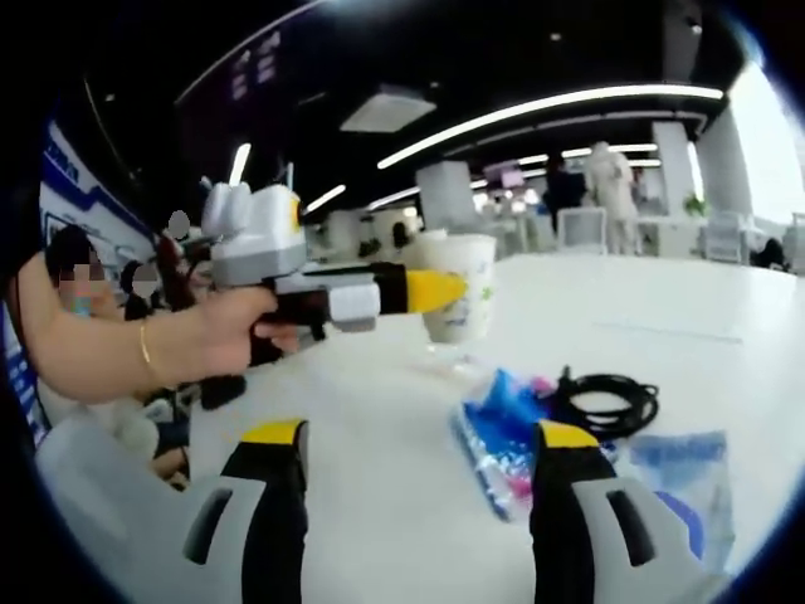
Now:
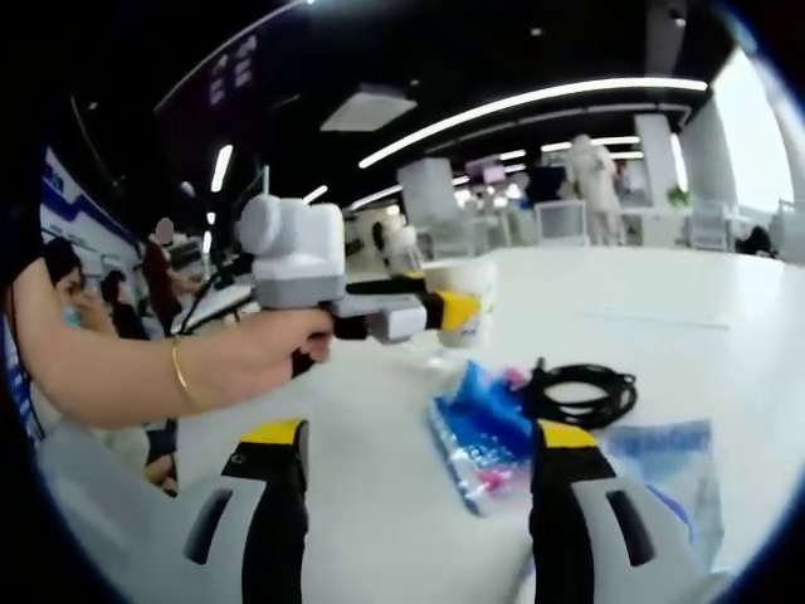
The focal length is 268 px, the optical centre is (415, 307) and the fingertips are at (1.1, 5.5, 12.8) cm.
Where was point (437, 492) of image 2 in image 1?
[465, 498]
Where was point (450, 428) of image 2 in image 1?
[479, 434]
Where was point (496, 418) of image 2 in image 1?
[523, 425]
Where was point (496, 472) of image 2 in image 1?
[523, 479]
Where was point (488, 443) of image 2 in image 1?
[516, 450]
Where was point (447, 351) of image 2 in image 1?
[472, 357]
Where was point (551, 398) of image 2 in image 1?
[577, 407]
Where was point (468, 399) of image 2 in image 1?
[496, 406]
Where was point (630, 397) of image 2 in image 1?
[652, 409]
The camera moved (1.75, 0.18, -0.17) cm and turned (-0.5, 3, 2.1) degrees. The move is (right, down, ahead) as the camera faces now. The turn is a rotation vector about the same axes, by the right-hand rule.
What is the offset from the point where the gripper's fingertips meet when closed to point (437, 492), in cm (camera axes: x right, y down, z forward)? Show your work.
In image 1: (465, 498)
Lens distortion: too large to triangulate
Depth ≈ 16.3 cm
Right of the camera ≈ 1.6 cm
Down from the camera ≈ 13.7 cm
From the fingertips = (right, down, depth) - fingertips = (1.6, 13.7, 16.3) - (1.1, 5.5, 12.8) = (0.5, 8.2, 3.5) cm
Is that point where the fingertips would close? no
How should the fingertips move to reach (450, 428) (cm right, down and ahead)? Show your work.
In image 1: (479, 434)
Lens distortion: too large to triangulate
Depth ≈ 22.0 cm
Right of the camera ≈ 3.2 cm
Down from the camera ≈ 10.8 cm
From the fingertips = (right, down, depth) - fingertips = (3.2, 10.8, 22.0) - (1.1, 5.5, 12.8) = (2.1, 5.3, 9.2) cm
Is that point where the fingertips would close? no
